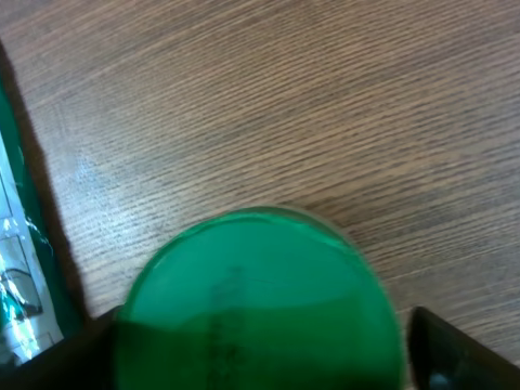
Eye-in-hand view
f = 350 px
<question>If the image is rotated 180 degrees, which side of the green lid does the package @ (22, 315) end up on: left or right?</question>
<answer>right</answer>
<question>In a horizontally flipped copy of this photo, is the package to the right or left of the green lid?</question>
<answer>right</answer>
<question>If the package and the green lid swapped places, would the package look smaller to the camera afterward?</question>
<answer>no</answer>
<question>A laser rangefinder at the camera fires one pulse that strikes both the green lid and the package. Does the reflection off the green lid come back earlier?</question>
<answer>yes</answer>
